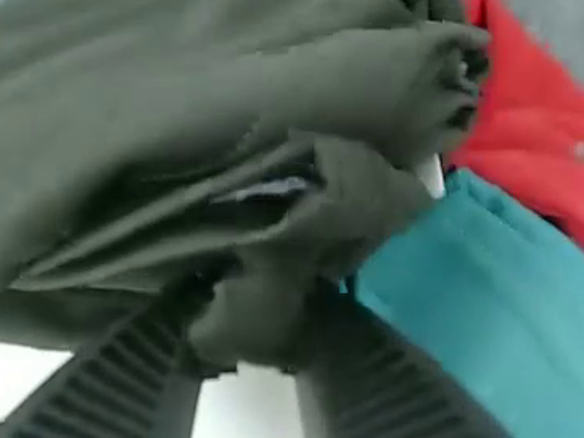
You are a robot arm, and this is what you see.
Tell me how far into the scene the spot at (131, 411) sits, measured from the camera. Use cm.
Roughly 9.8 cm

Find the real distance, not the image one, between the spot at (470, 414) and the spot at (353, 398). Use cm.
Roughly 1.6 cm

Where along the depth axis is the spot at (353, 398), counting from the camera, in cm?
Roughly 10.4 cm

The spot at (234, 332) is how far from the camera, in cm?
Roughly 12.3 cm

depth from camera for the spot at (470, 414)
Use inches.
Roughly 3.8 in

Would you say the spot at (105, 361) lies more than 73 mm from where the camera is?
Yes

